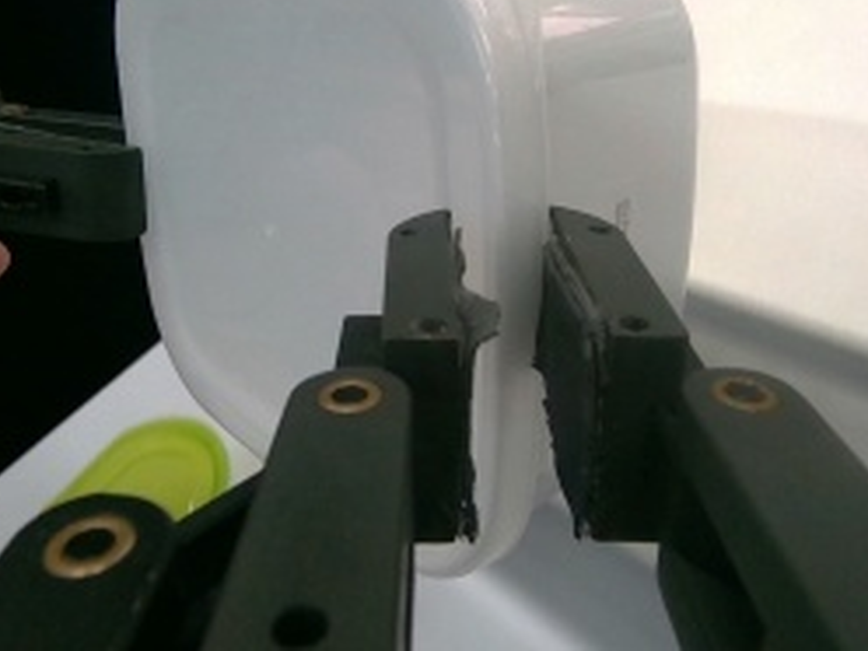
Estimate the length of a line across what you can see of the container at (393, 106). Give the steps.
Actual span ≈ 14.5 cm
Edges: (147, 272), (694, 191)
Span in the image = √((694 - 147)² + (272 - 191)²) = 553 px
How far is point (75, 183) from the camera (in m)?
0.179
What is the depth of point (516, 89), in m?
0.111
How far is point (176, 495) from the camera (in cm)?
38.9
